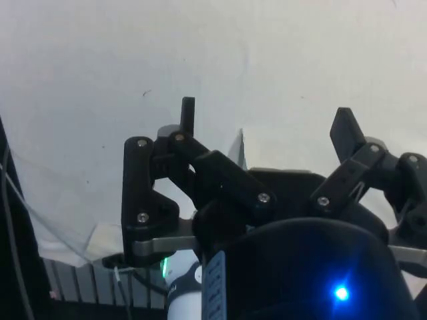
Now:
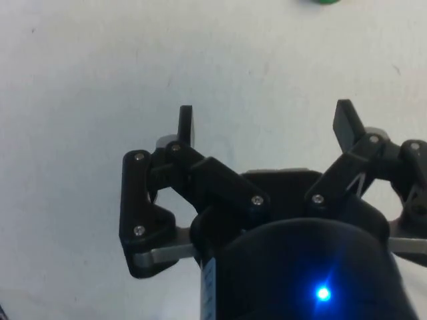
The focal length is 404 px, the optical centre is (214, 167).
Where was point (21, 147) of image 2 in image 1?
[69, 22]
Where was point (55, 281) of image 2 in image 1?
[73, 159]
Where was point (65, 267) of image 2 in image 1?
[85, 146]
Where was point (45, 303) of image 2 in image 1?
[60, 179]
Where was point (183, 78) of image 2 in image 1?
out of view
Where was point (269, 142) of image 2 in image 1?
[282, 51]
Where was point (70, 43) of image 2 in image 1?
out of view
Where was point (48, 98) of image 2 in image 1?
out of view
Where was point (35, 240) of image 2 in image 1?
[64, 116]
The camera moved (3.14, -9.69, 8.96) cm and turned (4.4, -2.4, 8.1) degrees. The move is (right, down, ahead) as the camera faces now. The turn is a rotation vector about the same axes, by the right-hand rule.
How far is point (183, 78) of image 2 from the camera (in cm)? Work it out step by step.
Same point in image 1: out of view, so can't triangulate
Depth by eye ≈ 41.4 cm
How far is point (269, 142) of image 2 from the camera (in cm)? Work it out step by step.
Same point in image 1: (282, 51)
Lens distortion: small
Without the rotation = (282, 51) rotated by (-4.4, 2.4, -8.1) degrees = (283, 74)
Disparity in y = 74 − 142 = -68 px
Pixels from centre = 74 − 167 = -93 px
Depth = (focal length × move down − pixels from centre × move ahead) ÷ disparity = (404 × (-9.69) − (-93) × 8.96) ÷ (-68) = (-3914.76 − (-833.28)) ÷ (-68) = -3081.48 ÷ (-68) = 45.3 cm
